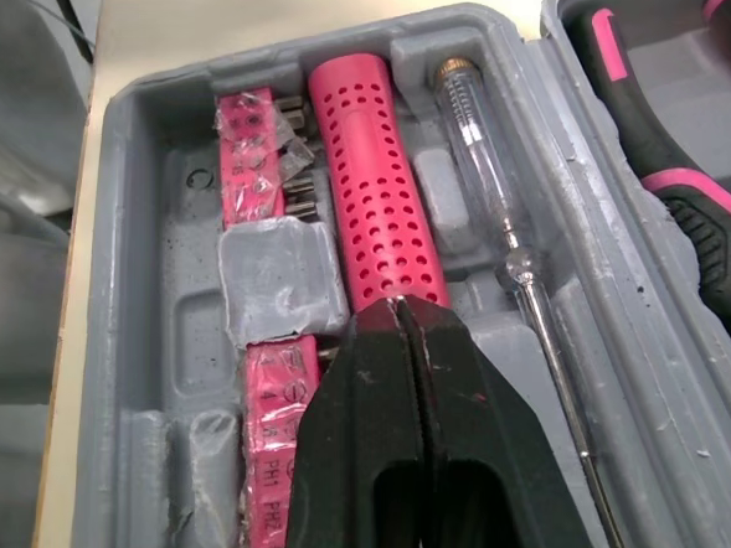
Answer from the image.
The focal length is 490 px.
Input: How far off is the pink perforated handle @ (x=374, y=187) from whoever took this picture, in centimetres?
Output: 12.1
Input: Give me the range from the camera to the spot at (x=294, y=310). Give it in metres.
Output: 0.108
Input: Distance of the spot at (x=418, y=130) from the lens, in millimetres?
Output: 136
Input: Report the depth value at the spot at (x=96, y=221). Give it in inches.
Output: 4.8
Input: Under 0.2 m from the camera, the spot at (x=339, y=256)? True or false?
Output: true
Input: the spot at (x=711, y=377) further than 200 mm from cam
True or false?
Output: false
